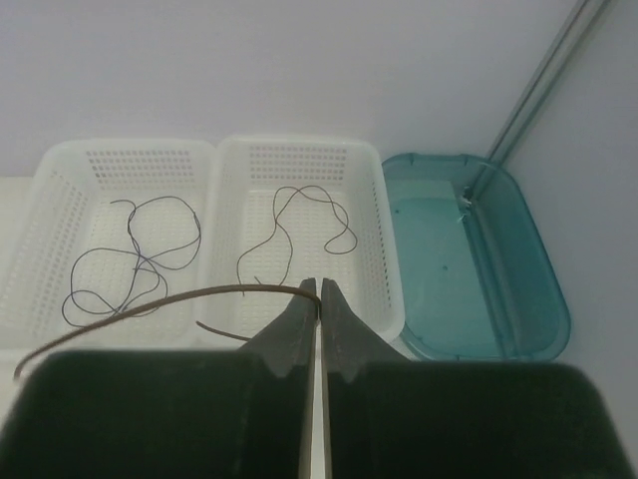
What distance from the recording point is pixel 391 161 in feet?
2.240

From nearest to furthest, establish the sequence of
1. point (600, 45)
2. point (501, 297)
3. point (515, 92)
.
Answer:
point (600, 45)
point (515, 92)
point (501, 297)

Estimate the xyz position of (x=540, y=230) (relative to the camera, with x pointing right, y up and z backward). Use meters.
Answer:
(0.342, 0.023, -0.599)

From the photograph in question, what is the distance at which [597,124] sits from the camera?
19.02 inches

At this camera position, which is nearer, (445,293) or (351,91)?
(351,91)

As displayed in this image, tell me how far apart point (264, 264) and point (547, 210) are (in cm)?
44.4

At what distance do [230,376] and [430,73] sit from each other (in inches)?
23.84

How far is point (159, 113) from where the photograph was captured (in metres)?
0.593

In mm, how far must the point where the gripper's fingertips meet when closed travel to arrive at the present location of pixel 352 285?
475

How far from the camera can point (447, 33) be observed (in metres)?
0.505

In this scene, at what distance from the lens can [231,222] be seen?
626mm

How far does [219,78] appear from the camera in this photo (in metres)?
0.546

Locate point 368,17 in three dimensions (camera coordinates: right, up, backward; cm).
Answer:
(6.0, 28.5, -48.4)

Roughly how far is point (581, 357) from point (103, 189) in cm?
78.7

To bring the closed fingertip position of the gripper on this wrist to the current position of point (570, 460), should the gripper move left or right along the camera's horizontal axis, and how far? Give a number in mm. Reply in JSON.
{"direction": "right", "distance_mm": 19}

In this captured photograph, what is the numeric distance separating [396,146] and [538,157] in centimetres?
22.4

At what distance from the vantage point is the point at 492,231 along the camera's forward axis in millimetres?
690

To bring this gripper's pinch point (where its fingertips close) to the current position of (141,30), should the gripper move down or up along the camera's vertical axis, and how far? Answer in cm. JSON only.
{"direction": "up", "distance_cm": 28.7}

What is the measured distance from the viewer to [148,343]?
21.84 inches

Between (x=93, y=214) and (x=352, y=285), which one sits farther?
(x=93, y=214)

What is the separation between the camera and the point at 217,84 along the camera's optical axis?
1.823 feet

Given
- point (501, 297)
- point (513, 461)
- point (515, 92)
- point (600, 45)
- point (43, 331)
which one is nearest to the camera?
point (513, 461)

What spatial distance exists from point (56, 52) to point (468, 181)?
679 millimetres

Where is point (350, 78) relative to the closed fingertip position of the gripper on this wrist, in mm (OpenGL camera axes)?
(45, 257, -408)

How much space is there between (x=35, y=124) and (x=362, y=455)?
75.0 cm

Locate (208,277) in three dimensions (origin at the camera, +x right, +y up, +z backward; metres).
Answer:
(-0.146, -0.043, -0.509)

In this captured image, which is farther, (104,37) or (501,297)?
(501,297)
